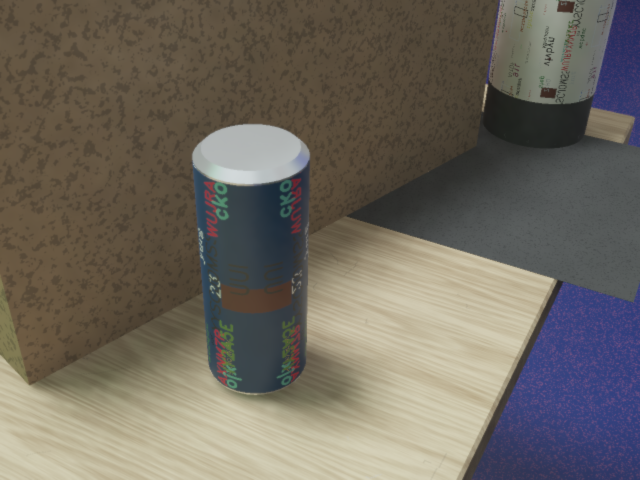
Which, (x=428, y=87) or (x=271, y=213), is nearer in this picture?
(x=271, y=213)

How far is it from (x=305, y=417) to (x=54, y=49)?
21.2cm

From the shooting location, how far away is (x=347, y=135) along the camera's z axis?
0.514 m

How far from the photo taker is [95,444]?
1.237ft

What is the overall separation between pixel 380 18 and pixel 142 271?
215 millimetres

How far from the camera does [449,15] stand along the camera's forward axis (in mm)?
540

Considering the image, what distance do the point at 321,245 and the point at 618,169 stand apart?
262 millimetres

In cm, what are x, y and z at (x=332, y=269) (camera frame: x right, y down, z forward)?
(0.8, 1.9, 49.9)

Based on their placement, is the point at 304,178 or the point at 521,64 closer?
the point at 304,178

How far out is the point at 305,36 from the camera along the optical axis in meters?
0.446

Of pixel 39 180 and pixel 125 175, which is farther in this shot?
pixel 125 175

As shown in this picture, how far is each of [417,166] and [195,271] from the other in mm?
211

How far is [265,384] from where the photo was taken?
0.398 metres

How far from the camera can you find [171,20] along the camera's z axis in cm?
37.6

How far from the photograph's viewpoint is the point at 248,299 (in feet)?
1.199

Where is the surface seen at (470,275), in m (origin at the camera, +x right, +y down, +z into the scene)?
(0.096, 0.023, 0.497)

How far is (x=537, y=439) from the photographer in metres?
1.181

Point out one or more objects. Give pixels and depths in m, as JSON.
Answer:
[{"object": "can", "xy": [254, 254], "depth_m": 0.351}]
